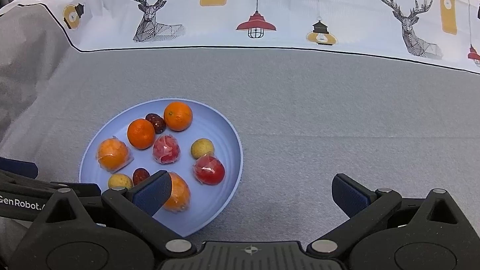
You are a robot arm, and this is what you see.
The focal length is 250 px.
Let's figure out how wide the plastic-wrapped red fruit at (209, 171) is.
around 3.4 cm
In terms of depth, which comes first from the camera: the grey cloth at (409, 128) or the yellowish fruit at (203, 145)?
the yellowish fruit
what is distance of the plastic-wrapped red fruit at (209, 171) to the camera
around 25.2 cm
